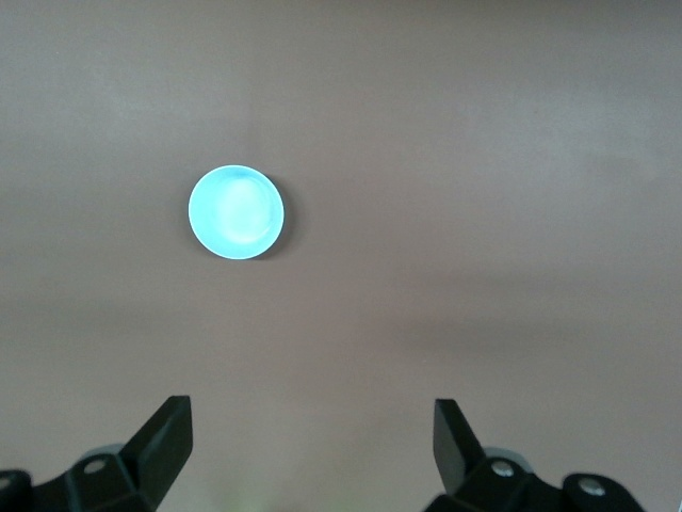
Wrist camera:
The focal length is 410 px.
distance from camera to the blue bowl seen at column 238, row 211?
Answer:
56.2 cm
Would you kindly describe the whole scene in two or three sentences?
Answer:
A plain, greyish-beige surface fills the view, with soft patches of light and shadow across it. A single bright, light blue round object that looks like a small bowl or dish rests on it, left of centre. Two black gripper fingers reach in from the bottom corners.
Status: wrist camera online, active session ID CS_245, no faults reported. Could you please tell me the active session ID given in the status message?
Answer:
CS_245
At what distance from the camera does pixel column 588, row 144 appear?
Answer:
56.4 cm
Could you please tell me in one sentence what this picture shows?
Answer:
The picture shows a round, light blue bowl-like object on a plain greyish surface, with two black gripper fingers at the bottom edge.
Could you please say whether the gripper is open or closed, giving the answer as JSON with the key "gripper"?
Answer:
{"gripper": "open"}
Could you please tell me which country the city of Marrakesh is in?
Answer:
Morocco
